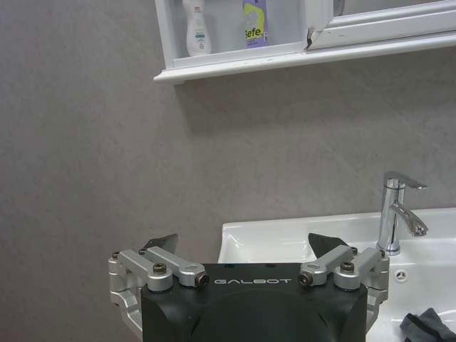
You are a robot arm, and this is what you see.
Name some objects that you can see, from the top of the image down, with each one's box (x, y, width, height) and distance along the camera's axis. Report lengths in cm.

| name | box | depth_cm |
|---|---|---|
| white bottle | [182, 0, 30, 56] | 56.0 |
| white cabinet | [155, 0, 301, 83] | 59.5 |
| purple box | [243, 0, 26, 48] | 52.8 |
| chrome faucet | [377, 172, 51, 84] | 57.9 |
| white sink | [219, 208, 237, 134] | 59.8 |

